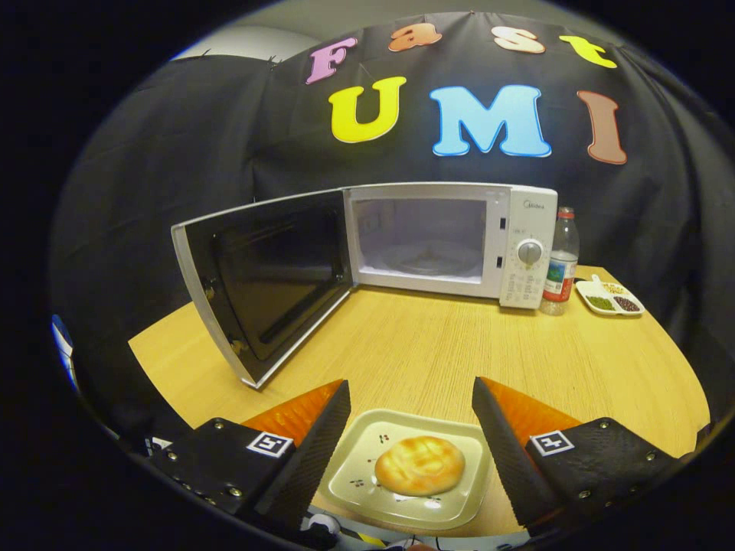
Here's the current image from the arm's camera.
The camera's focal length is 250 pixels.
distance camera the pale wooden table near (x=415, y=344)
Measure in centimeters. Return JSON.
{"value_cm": 35.5}
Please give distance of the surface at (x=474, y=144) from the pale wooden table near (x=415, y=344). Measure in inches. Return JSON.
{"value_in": 25.3}
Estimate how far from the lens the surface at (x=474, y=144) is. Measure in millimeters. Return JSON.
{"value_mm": 581}
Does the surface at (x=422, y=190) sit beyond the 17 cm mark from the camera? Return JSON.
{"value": true}
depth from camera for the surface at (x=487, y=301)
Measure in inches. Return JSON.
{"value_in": 17.3}
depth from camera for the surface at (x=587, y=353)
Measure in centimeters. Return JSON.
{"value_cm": 24.3}
